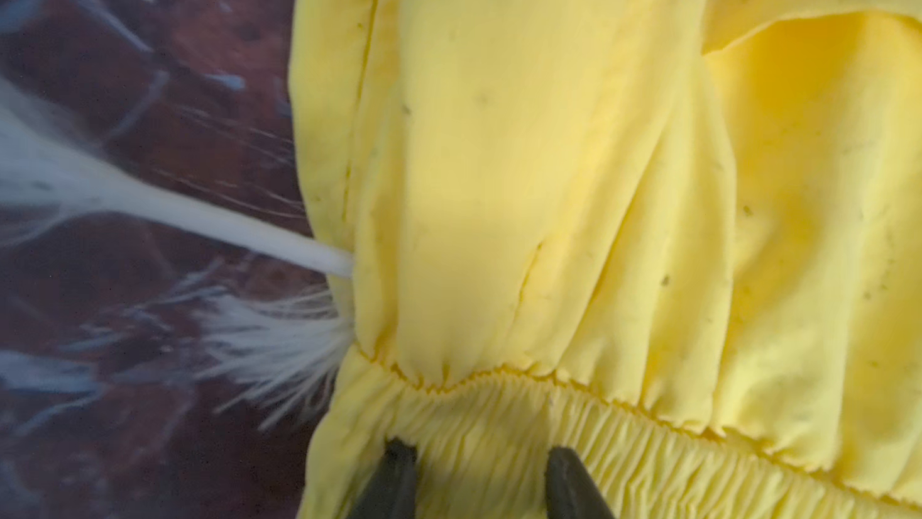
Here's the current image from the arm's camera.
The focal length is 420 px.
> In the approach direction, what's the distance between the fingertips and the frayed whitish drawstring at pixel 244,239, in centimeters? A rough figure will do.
About 2 cm
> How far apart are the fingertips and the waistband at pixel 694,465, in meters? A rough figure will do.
About 0.05 m
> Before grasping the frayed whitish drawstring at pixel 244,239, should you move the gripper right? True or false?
False
